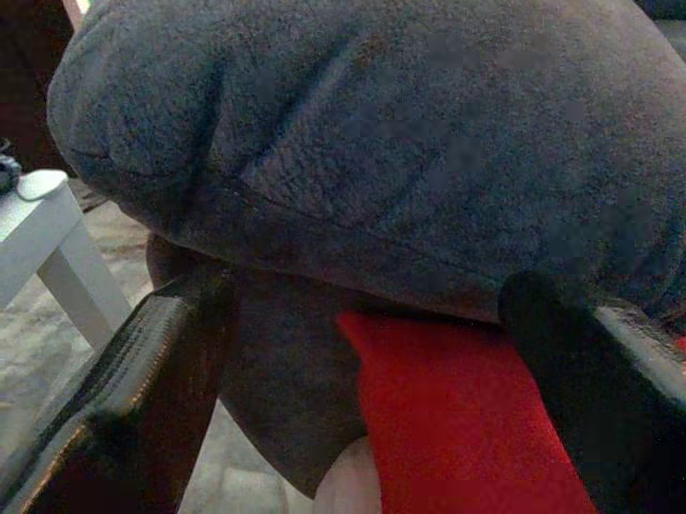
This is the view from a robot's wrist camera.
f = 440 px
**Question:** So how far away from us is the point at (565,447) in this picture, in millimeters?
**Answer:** Approximately 80 mm

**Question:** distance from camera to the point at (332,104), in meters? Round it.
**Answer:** Approximately 0.11 m

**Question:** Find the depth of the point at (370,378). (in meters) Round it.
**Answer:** Approximately 0.20 m

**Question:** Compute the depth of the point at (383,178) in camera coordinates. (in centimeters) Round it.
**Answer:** Approximately 11 cm

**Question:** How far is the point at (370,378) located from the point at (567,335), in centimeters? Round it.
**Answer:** Approximately 13 cm

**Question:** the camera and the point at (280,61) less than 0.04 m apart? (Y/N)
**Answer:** N

